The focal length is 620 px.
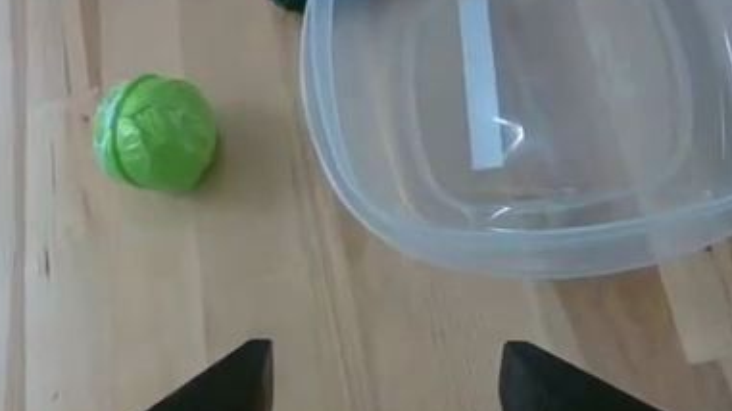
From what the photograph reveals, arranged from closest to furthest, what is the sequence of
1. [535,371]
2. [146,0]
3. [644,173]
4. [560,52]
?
[535,371]
[644,173]
[560,52]
[146,0]

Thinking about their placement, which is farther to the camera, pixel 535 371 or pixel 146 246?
pixel 146 246

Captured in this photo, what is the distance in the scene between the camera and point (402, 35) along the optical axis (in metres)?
0.283

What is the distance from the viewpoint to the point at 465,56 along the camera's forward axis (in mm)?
272

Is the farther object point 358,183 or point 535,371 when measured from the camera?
point 358,183

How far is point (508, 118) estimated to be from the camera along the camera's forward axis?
0.257 m

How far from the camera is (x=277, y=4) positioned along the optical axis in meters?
0.300

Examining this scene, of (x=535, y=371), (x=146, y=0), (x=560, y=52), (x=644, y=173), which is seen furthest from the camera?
(x=146, y=0)

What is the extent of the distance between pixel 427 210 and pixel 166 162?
0.108 meters

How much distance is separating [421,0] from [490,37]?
0.122 feet

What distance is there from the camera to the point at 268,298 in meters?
0.249

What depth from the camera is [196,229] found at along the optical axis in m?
0.268

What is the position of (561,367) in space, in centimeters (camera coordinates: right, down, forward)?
(2.9, 2.4, 9.3)

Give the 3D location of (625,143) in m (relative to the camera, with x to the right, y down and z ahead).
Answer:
(0.098, -0.023, 0.243)

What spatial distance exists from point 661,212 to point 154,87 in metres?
0.204

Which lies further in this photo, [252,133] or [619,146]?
[252,133]

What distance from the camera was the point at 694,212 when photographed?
226 mm

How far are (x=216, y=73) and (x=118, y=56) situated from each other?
0.058 metres

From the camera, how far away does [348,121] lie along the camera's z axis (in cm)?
27.2

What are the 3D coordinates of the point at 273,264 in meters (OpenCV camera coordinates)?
(-0.038, 0.024, 0.255)

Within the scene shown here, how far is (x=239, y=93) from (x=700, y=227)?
7.80 inches

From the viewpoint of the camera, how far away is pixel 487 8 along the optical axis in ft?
0.914

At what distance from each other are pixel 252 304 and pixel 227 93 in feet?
0.336
